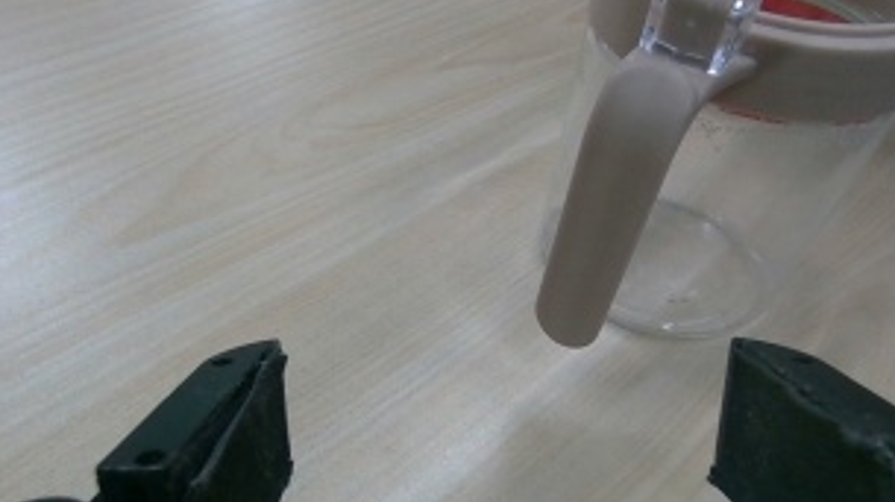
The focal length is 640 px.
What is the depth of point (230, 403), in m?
0.08
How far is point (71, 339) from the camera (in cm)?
17.8
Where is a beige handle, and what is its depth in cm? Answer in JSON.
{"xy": [655, 92], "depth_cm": 11.6}
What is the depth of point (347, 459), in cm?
16.1
